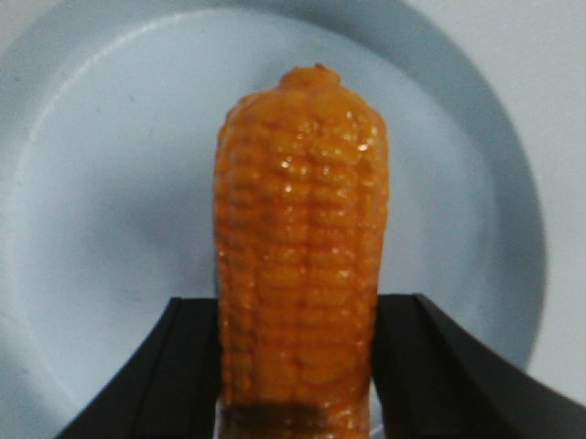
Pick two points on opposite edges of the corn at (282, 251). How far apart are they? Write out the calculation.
Actual size ≈ 3.7 cm
Edge pixels: (216, 251), (380, 251)
Size in pixels = 380 - 216 = 164 px
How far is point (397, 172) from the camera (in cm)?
15.0
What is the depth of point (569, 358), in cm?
15.0
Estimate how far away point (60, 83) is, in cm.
14.9
